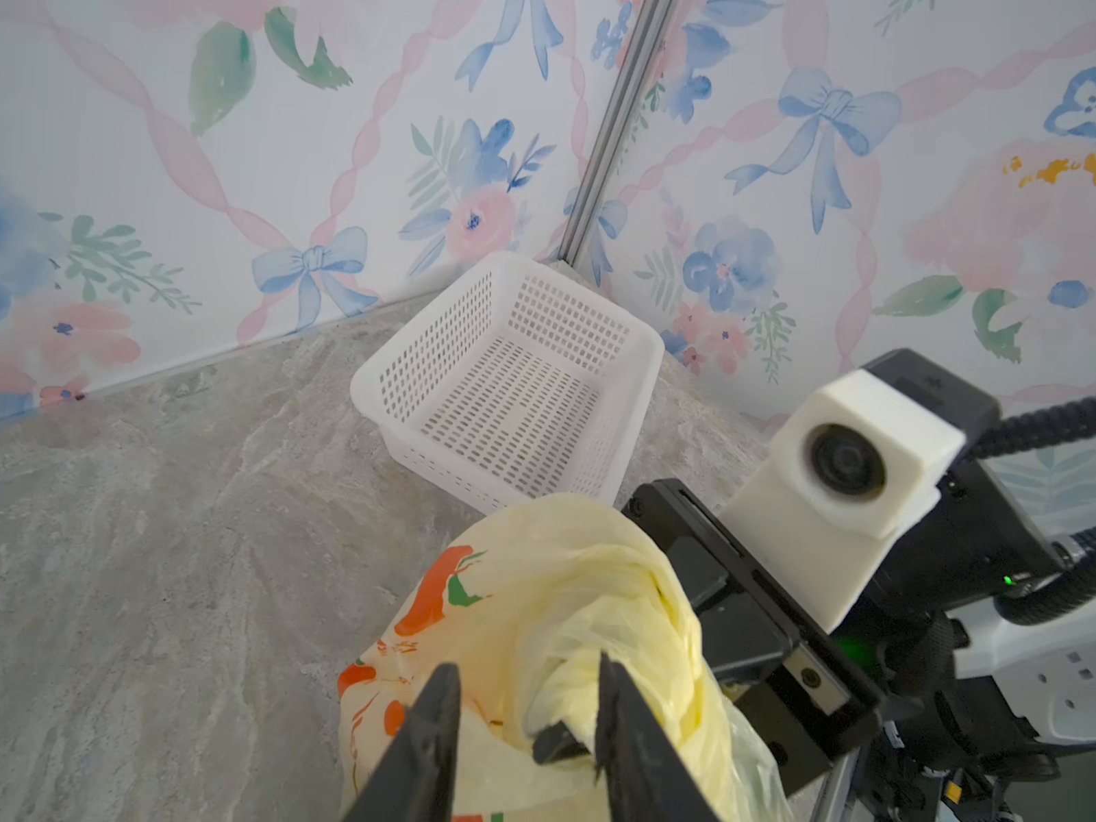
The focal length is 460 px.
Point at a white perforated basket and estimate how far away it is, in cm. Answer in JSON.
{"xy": [502, 392], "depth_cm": 60.7}
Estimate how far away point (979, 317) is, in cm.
55.0
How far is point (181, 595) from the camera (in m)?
0.372
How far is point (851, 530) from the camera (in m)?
0.126
